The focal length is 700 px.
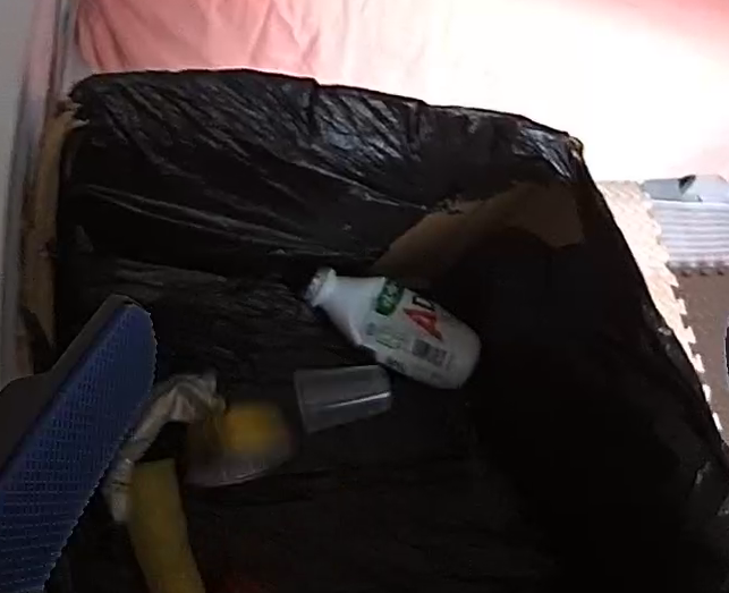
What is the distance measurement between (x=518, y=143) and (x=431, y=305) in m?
0.18

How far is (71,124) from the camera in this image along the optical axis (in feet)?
1.03

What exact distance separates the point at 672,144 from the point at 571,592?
3.213 feet

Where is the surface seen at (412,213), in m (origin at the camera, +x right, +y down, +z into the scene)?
(0.032, -0.056, 0.468)

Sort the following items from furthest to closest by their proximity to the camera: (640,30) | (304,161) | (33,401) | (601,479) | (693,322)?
(693,322) → (640,30) → (601,479) → (304,161) → (33,401)

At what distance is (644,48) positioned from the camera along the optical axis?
944 millimetres

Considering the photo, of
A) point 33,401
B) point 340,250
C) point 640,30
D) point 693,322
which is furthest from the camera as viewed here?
point 693,322

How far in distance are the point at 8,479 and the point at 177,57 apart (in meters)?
0.82

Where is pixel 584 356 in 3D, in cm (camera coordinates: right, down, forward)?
(14.0, 4.3, 43.6)

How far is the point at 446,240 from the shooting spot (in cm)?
51.1

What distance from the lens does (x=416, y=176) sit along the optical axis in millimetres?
428

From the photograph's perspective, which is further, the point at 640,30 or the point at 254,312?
the point at 640,30

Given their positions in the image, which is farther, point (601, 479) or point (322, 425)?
point (322, 425)

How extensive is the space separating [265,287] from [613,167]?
0.93 meters

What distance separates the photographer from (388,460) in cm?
50.9

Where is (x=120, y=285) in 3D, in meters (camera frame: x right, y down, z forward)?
(-0.161, -0.002, 0.444)

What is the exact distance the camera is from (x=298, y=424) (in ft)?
1.62

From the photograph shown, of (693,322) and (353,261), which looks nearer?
(353,261)

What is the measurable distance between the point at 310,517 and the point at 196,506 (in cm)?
7.8

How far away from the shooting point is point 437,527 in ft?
1.64

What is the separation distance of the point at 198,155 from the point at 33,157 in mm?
111

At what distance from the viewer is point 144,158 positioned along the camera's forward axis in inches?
14.38

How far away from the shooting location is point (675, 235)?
55.14 inches
